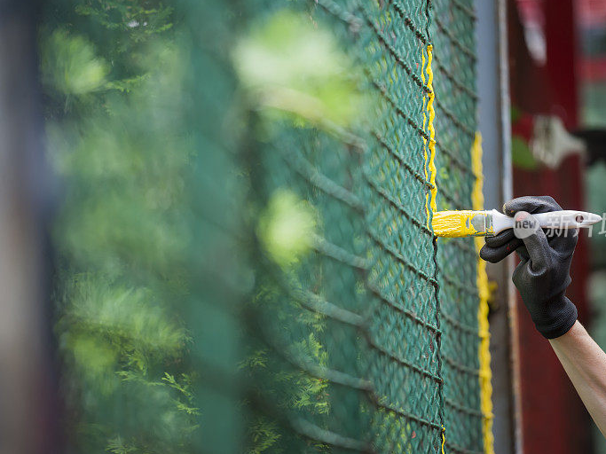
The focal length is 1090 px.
Judging from the image, the paintbrush seen at <504, 222> is about 0.6 ft long.
The black work glove seen at <539, 266> measures 0.4 ft across.
The overall length of the paintbrush bristle seen at <456, 223> works out to 0.2 ft.
The physical length of the white brush handle seen at <548, 220> comes to roughly 0.4 ft.
